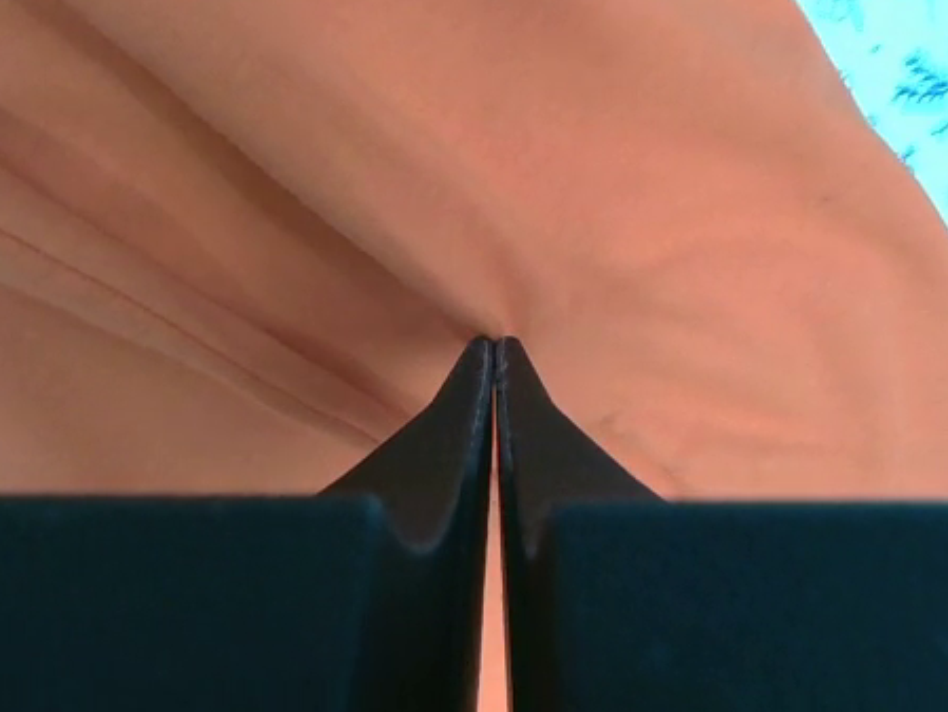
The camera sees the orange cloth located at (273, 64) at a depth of 5.1 in.
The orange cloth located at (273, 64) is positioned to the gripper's left.
